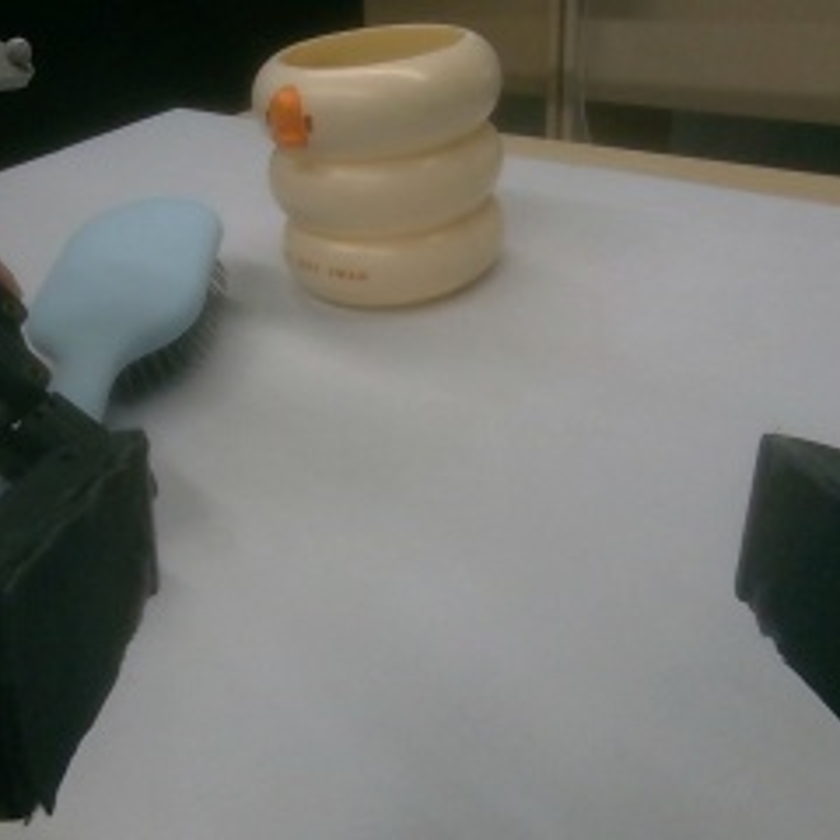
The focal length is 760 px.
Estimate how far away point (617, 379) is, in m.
0.279
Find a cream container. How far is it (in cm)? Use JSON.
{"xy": [376, 96], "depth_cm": 28.0}
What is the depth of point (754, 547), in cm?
9.4
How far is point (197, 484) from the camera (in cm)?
25.6
